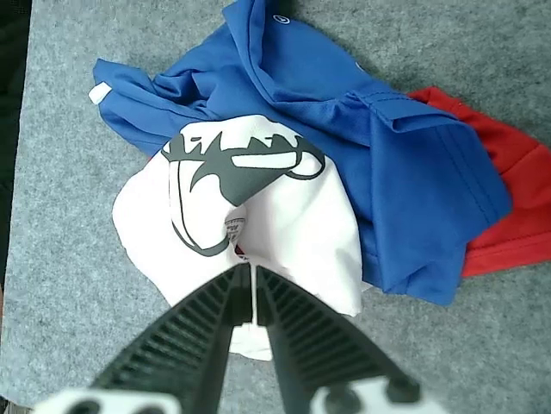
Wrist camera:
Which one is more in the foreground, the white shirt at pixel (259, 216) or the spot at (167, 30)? The white shirt at pixel (259, 216).
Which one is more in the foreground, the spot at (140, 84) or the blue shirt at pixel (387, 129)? The blue shirt at pixel (387, 129).
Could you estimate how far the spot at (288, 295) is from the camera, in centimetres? 11.4 cm.
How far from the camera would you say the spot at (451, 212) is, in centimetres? 21.8 cm.
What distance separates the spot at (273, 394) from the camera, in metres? 0.294 m.
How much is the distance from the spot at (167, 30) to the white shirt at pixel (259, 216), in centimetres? 20.3 cm.
